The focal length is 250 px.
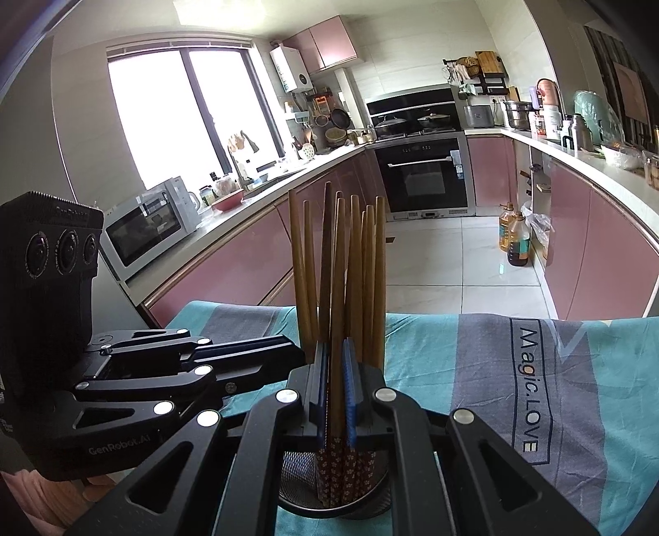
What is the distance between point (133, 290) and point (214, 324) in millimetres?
409

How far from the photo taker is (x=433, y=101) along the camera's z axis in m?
1.751

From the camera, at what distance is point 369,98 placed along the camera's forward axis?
6.678 ft

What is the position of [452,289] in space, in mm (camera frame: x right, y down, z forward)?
(699, 18, 1345)

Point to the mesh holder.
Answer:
(301, 501)

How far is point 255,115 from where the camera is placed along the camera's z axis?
1767 mm

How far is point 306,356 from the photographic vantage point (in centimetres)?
13.2

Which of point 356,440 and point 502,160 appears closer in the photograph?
point 356,440

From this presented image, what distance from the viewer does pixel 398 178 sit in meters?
2.045

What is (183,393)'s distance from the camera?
8.0 centimetres

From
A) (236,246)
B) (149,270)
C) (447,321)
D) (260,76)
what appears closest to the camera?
(447,321)

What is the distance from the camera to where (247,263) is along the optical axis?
0.947m

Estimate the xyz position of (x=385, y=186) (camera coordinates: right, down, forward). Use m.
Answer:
(0.491, -0.901, 2.146)

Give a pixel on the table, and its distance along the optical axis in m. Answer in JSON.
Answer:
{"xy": [474, 363], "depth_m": 0.212}

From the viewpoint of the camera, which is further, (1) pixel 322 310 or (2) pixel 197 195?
(2) pixel 197 195

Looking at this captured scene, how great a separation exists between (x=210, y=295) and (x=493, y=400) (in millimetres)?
836

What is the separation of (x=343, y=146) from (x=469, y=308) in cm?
191.8

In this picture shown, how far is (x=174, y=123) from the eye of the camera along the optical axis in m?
1.147

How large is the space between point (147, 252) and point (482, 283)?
1.654 meters
